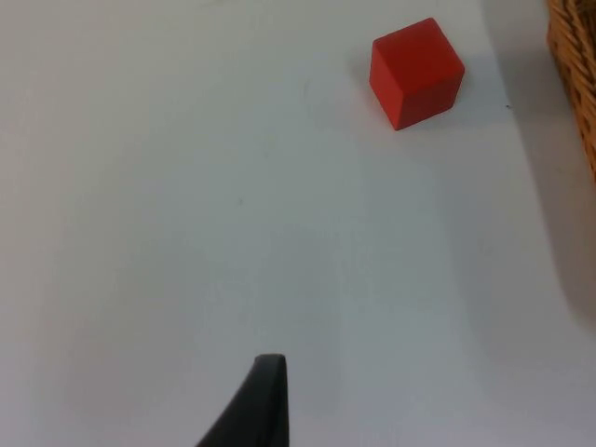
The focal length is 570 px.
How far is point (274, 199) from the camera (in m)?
0.414
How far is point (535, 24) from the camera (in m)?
0.457
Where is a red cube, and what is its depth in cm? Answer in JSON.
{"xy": [416, 72], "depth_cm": 39.1}
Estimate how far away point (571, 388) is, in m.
0.355
